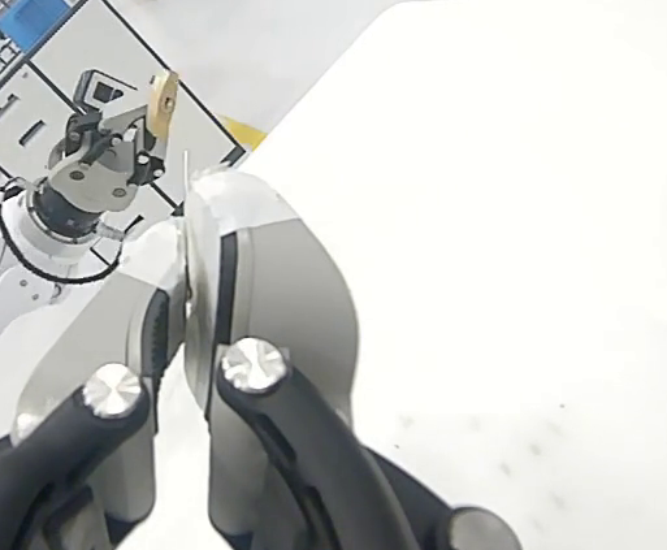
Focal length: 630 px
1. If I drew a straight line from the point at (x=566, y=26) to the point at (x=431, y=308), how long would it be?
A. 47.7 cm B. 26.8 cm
B. 26.8 cm
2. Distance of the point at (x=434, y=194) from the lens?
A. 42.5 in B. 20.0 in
B. 20.0 in
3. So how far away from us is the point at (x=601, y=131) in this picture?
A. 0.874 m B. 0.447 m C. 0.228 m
B. 0.447 m
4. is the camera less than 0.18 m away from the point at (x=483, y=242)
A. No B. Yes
A. No
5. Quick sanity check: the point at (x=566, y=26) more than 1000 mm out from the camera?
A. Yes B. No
B. No
